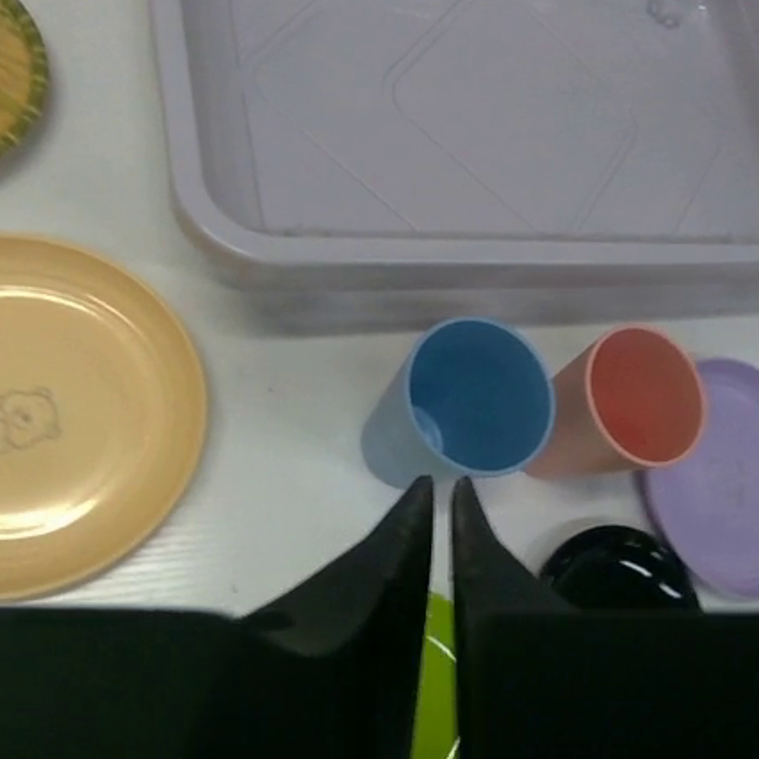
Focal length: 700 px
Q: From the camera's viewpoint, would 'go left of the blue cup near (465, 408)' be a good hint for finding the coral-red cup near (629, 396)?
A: No.
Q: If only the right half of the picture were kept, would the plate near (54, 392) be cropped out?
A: Yes.
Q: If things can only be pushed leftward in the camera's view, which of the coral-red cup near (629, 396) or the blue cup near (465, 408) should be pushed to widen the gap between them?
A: The blue cup.
